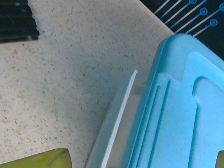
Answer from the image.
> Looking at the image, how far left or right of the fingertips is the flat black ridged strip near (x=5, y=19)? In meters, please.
left 0.193
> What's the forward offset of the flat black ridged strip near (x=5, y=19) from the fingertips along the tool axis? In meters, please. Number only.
0.213
